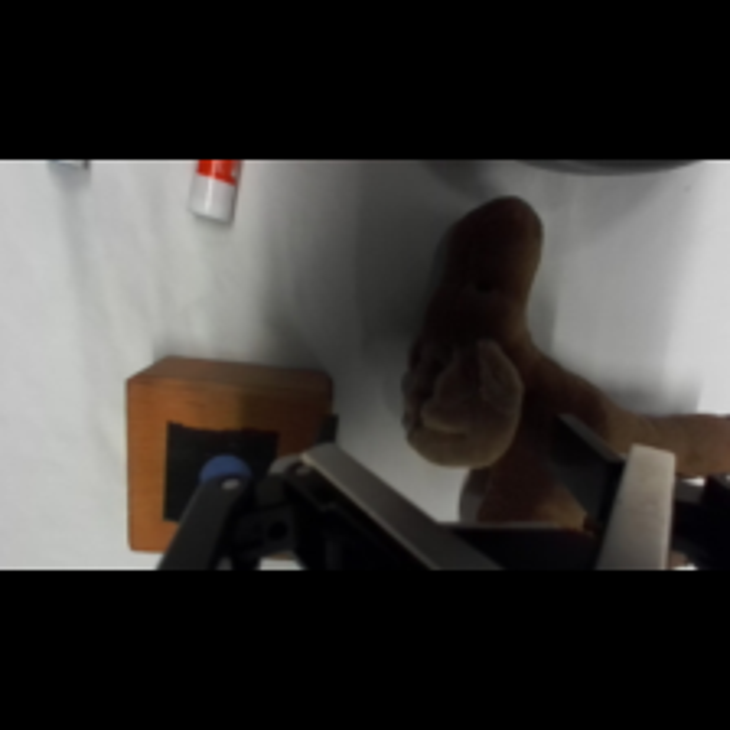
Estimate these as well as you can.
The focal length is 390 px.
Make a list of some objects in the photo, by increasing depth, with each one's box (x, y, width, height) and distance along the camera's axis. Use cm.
1. brown plush toy: [404, 199, 326, 329]; 16.2 cm
2. white red glue stick: [189, 160, 52, 62]; 17.1 cm
3. brown wooden box: [127, 358, 205, 193]; 17.3 cm

